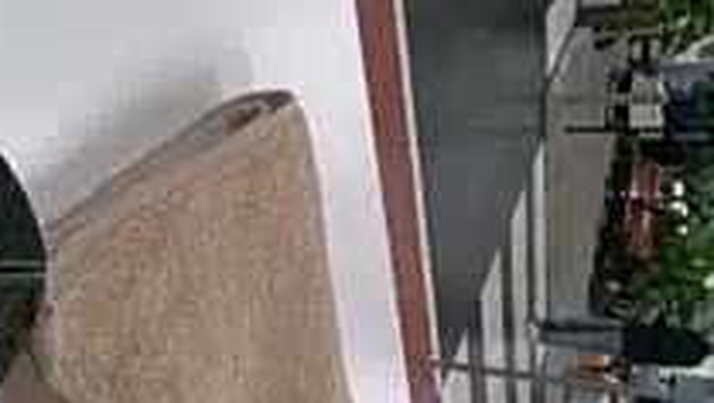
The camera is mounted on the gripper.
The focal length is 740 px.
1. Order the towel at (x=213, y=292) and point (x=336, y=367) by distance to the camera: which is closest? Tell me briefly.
The towel at (x=213, y=292) is nearer the lens.
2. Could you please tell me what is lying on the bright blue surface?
The surface is actually white rather than bright blue, and a folded tan item that looks like cloth is lying on it.
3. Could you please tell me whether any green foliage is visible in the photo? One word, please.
Yes
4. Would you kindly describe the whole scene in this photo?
A folded, tan, cloth-like item lies on a white surface with a reddish-brown edge, and part of a dark rounded object shows at the left edge. Beyond the surface, the blurry background looks like an outdoor street view, with a grey area, pale stripes and greenery. The background appears turned on its side.
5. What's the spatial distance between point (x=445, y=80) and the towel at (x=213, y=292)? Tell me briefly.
About 3.305 metres apart.
